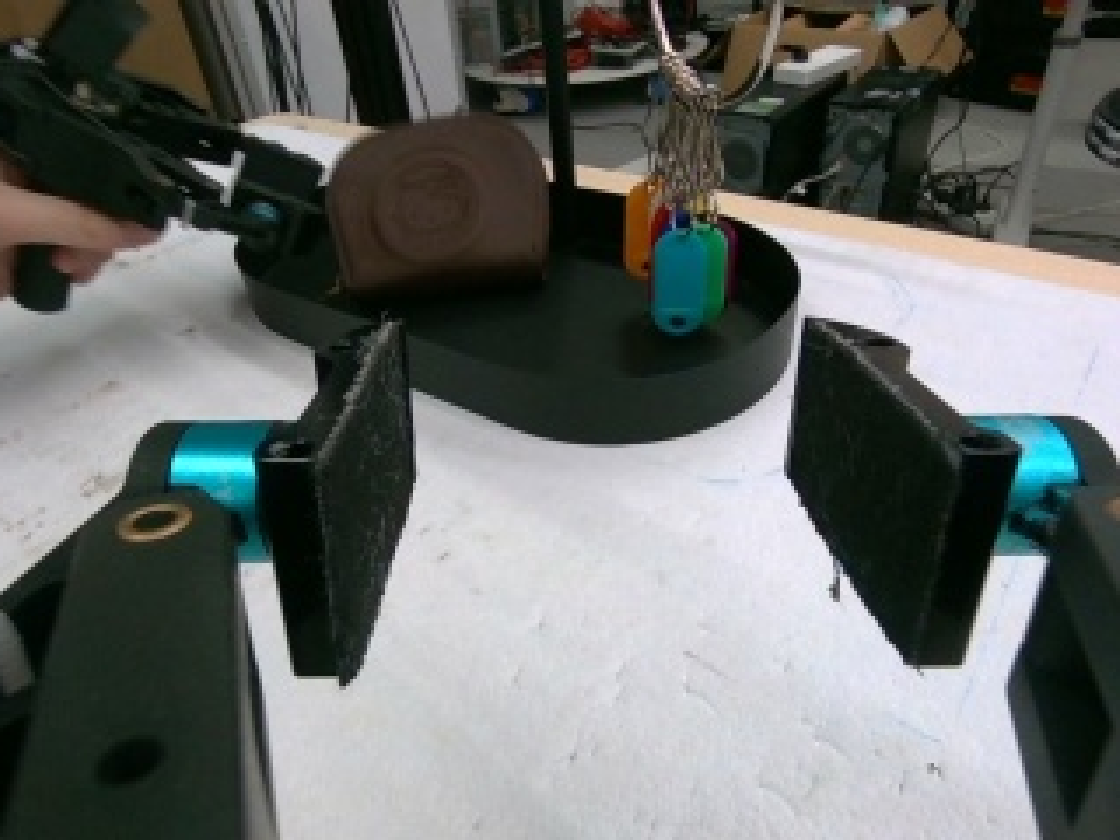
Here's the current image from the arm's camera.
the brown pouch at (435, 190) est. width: 102 mm
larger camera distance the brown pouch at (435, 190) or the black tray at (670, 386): the brown pouch
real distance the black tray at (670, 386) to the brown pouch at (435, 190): 158 mm
